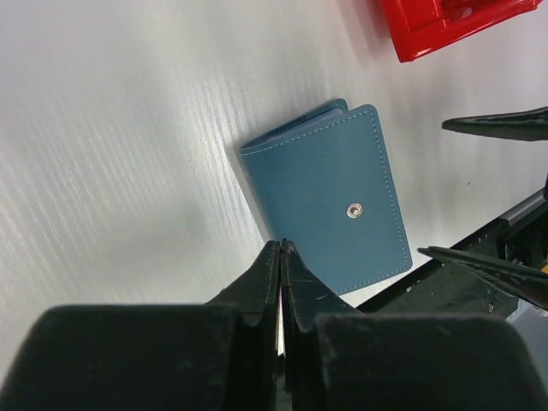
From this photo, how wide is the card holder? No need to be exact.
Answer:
7cm
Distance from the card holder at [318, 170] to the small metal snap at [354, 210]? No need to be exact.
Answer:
3cm
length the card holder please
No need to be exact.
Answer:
11cm
